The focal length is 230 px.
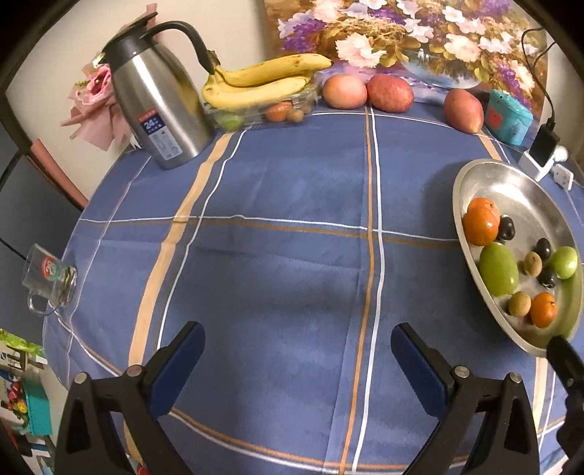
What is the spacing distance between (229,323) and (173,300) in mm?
72

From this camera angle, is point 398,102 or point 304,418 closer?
point 304,418

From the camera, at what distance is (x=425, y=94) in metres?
0.28

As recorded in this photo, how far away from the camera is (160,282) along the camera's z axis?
8.57 inches

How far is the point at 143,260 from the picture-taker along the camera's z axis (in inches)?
9.37

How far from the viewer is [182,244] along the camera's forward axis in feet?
0.77

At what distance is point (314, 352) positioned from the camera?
162 mm

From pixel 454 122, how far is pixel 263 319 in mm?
392

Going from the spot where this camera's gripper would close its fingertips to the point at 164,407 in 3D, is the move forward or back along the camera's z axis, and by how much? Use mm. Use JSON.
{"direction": "back", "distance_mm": 71}

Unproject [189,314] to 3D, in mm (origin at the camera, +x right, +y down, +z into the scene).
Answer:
(-103, 56, 195)

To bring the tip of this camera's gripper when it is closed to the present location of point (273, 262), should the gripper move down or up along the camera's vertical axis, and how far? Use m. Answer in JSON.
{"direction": "up", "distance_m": 0.030}

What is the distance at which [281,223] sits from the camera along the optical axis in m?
0.22

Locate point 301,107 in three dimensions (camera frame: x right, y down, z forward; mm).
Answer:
(9, -226, 284)

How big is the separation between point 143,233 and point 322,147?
270 mm

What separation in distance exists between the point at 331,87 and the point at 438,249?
0.29 meters

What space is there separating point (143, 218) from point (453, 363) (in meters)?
0.41

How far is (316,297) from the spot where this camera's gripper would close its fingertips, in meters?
0.06

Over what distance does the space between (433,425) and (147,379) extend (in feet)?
0.63

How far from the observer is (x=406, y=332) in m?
0.09

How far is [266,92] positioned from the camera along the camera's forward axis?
261 mm

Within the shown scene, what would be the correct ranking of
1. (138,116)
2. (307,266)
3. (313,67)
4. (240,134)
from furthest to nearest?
1. (240,134)
2. (313,67)
3. (138,116)
4. (307,266)

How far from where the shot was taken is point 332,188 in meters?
0.23

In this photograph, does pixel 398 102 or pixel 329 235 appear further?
pixel 398 102

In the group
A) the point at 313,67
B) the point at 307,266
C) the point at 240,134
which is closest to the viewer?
the point at 307,266

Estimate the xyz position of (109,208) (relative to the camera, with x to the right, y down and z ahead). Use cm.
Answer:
(-36.8, -9.5, 32.1)

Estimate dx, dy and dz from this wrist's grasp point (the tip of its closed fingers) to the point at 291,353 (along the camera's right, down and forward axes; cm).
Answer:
(-0.3, 4.1, 3.5)

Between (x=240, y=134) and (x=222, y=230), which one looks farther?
(x=240, y=134)
